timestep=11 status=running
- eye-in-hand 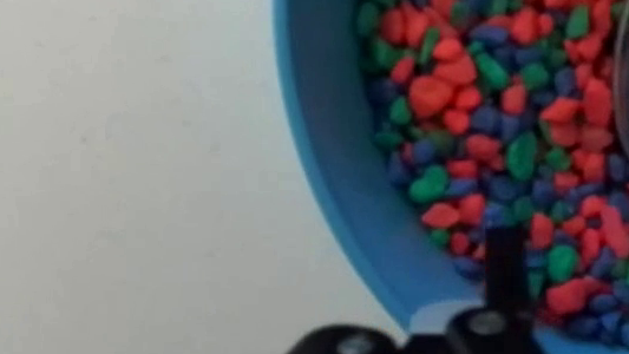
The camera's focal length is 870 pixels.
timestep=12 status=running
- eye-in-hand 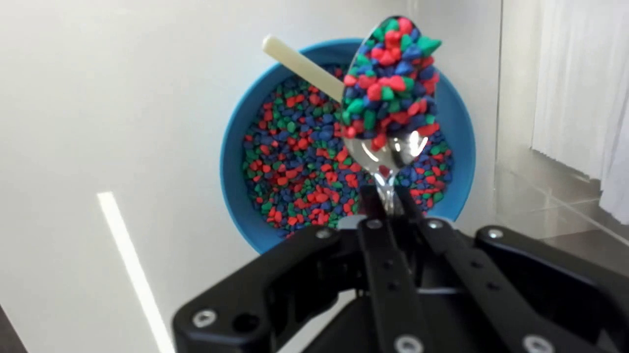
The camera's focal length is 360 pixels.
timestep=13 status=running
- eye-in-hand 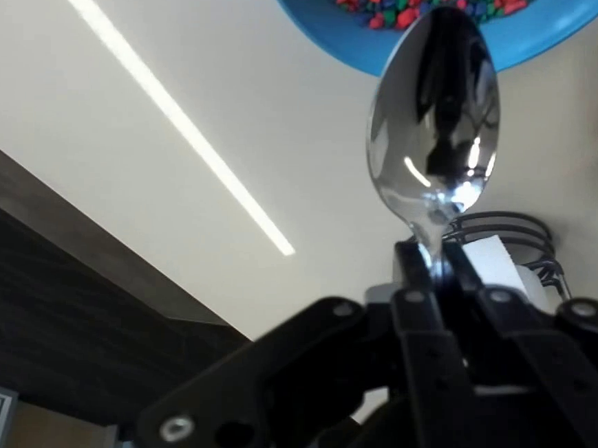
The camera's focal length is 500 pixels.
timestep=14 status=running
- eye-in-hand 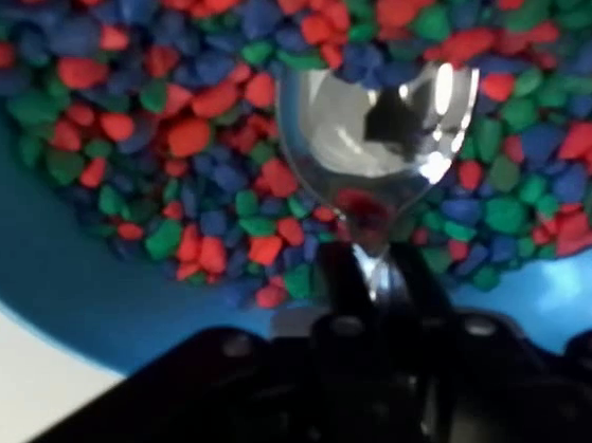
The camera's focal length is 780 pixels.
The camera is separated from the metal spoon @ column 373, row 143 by 160 millimeters.
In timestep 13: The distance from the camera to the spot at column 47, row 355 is 3048 millimeters.
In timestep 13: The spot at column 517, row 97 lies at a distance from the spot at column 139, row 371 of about 3338 millimeters.
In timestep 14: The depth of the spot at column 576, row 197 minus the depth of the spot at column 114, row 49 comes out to 39 millimeters.
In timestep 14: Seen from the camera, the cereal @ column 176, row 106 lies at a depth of 146 millimeters.
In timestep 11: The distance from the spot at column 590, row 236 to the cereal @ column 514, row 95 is 35 millimeters.
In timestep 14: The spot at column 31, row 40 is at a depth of 120 millimeters.
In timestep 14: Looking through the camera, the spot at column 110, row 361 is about 154 millimeters away.
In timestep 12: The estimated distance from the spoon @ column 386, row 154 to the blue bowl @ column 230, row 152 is 123 millimeters.
